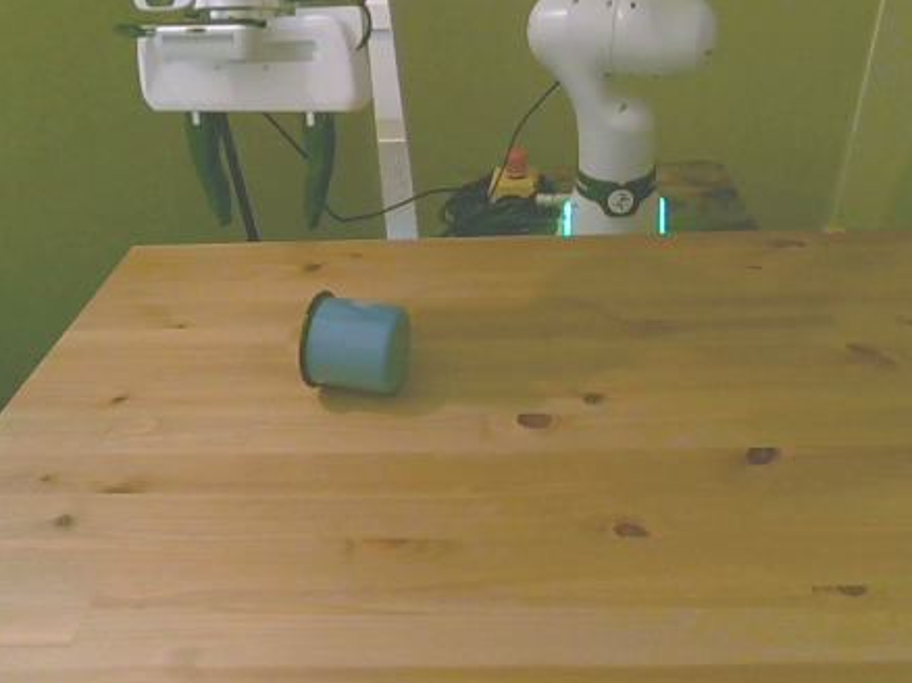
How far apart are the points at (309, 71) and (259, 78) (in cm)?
4.6
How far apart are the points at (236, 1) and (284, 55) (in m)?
0.05
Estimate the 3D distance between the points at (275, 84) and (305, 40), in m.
0.04
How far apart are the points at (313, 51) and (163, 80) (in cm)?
14.3
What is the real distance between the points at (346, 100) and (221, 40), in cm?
11.8
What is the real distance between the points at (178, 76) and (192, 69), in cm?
1.6
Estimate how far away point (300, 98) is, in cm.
65.5
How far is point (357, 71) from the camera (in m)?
0.65
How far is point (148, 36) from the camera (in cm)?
67.3
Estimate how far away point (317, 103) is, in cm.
65.3
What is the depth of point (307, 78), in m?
0.65
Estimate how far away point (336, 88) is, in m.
0.64
